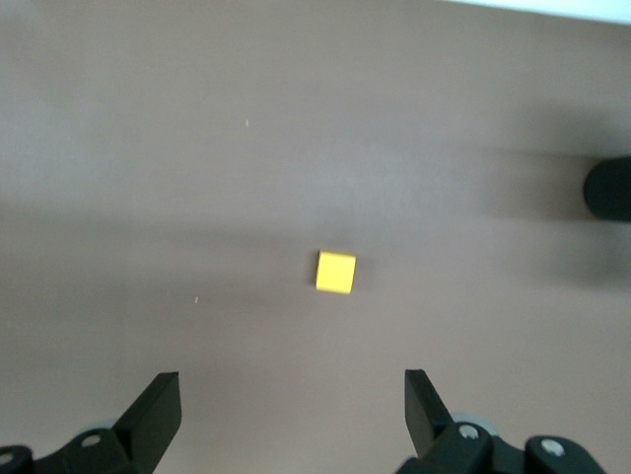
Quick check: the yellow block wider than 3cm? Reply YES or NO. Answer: YES
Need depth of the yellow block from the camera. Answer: roughly 53.1cm
